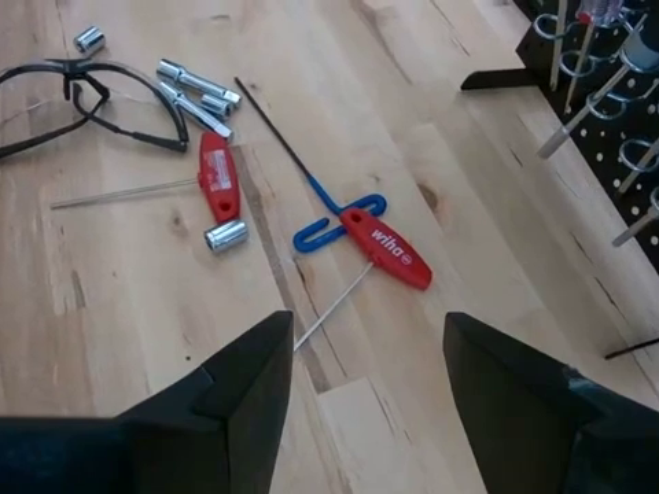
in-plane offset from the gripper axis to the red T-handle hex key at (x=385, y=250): right by 1.1 inches / down by 2.0 inches
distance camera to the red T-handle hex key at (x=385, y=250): 11.8 inches
